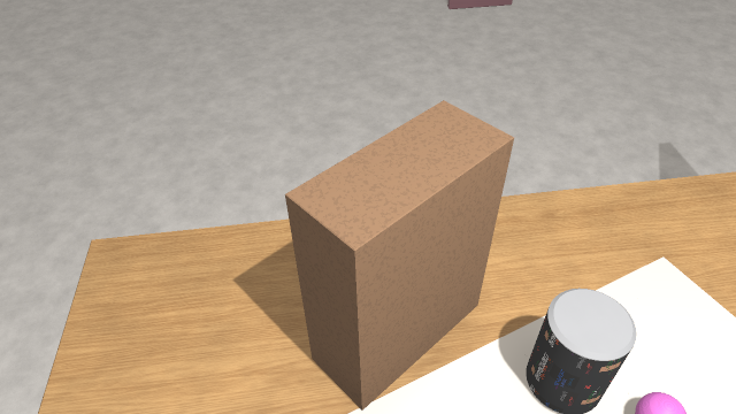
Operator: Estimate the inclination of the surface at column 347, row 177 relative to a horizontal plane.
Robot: Approximately 0 deg.
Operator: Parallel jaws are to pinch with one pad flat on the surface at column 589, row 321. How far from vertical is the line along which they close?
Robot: Approximately 0 deg.
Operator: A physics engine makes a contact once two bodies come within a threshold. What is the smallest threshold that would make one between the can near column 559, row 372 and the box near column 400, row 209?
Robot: Approximately 8.0 cm.
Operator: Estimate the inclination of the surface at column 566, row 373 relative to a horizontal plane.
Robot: Approximately 90 deg.
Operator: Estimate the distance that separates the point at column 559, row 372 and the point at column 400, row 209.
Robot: Approximately 22.6 cm.
